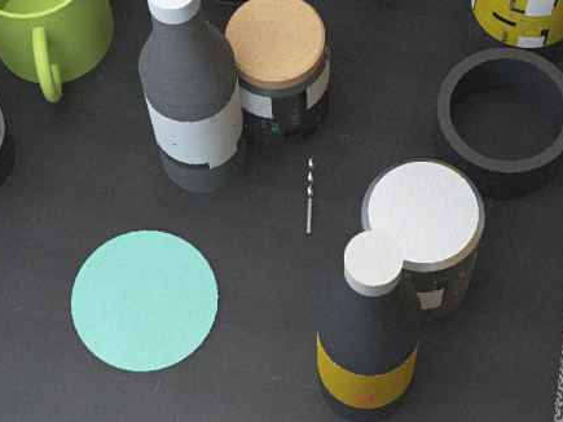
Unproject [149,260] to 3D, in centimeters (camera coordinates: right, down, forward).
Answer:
(-9.0, 3.4, 100.3)

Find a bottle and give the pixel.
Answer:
(368,332)

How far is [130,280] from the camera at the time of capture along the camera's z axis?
99.8 centimetres

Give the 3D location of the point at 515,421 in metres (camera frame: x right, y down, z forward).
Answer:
(0.150, 0.135, 0.959)

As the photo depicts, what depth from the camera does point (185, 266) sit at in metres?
1.000

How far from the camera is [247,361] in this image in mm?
978

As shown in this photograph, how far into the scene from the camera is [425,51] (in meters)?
1.060

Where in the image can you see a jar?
(280, 67)

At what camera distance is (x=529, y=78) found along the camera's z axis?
1.018 m

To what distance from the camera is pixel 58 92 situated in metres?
1.009

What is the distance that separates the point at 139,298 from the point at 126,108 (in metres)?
0.146

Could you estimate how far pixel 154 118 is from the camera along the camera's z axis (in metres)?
0.939

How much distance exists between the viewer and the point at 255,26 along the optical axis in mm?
957
